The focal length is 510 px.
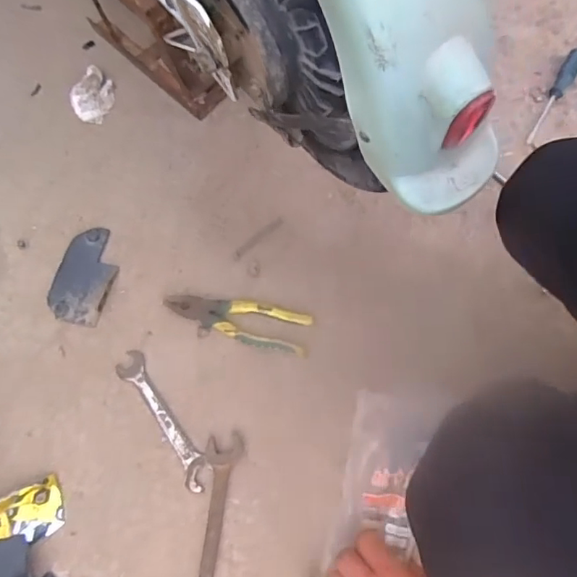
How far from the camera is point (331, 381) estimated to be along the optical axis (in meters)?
0.677

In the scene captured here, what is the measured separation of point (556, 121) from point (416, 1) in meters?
0.576

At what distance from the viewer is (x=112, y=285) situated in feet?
2.401

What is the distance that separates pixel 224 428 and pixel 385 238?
1.083 feet

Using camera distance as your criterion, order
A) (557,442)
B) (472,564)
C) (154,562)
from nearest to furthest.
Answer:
1. (472,564)
2. (557,442)
3. (154,562)

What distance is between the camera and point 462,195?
0.404m

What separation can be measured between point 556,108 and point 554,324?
35.8 cm

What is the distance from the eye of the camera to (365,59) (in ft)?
1.022

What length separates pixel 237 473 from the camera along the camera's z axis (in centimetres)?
64.8

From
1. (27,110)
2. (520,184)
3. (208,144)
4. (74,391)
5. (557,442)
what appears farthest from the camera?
(27,110)

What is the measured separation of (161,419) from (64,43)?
2.175ft

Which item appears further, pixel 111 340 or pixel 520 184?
pixel 111 340

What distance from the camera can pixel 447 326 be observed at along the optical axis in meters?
0.676

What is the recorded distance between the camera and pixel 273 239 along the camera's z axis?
0.732m

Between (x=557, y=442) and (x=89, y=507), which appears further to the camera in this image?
(x=89, y=507)

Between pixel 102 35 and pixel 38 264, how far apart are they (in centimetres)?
41.0

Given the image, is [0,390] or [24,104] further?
[24,104]

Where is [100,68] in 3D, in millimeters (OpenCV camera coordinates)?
(-308, -366, 847)

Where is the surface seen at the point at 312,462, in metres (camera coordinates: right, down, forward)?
(0.033, 0.211, 0.654)

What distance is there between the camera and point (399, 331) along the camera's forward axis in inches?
27.05

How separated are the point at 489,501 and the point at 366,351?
33.5cm

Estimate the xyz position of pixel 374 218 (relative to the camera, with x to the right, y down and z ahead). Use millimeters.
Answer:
(127, -102, 727)

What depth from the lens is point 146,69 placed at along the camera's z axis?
2.751 feet
